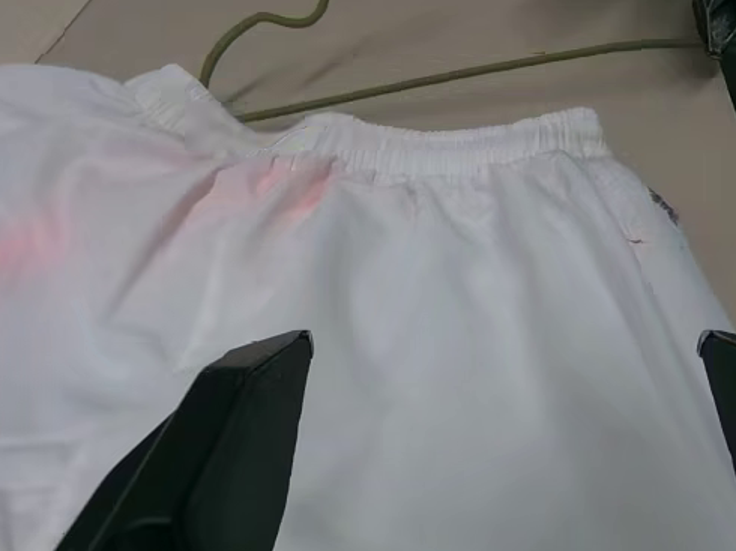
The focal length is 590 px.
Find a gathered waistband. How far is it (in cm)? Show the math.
Position in the image: (173, 99)
Edges: (141, 106), (609, 154)
Size in pixels = √((609 − 141)² + (154 − 106)²) = 470 px
True size ≈ 21.7 cm
Distance from the camera = focal length × true size ÷ size in pixels = 590 × 21.7 ÷ 470 = 27.2 cm
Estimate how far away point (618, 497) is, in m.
0.166
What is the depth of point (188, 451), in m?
0.067
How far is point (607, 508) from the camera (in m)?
0.165
